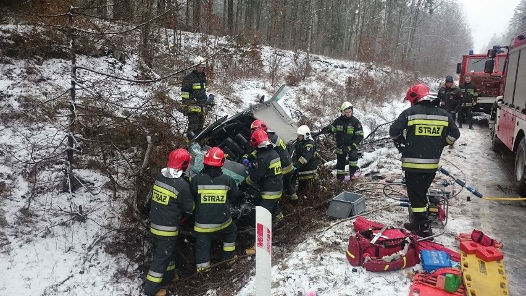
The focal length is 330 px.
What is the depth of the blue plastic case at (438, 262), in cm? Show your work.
Endpoints: (420, 260), (451, 260)
Physical size ≈ 33.0 cm
Size in pixels = 451 - 420 = 31 px
Depth = focal length * physical size / size in pixels = 330 * 33.0 / 31 = 351.3 cm
